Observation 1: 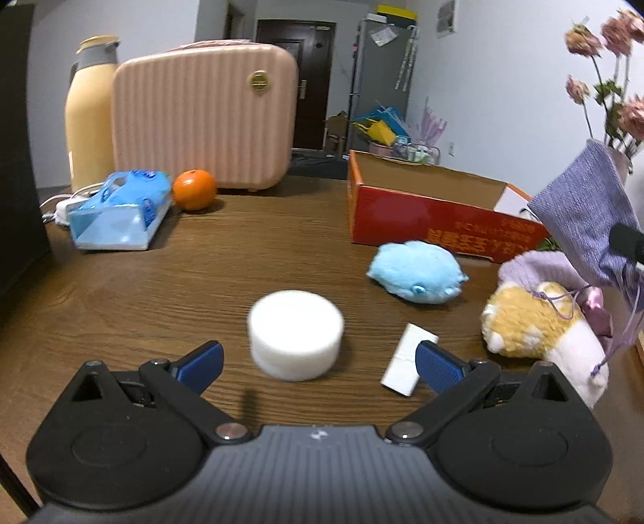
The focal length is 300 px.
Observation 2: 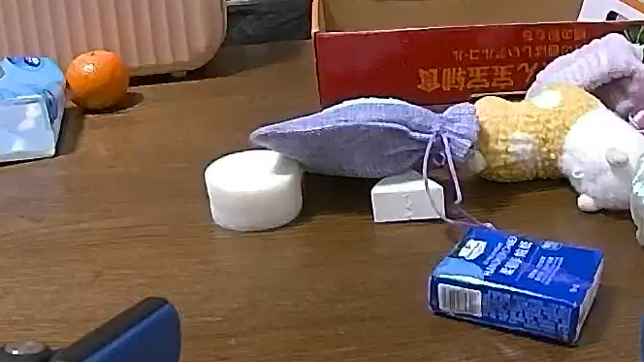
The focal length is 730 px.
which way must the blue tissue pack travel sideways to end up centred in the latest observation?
left

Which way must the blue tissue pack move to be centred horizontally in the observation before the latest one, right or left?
right

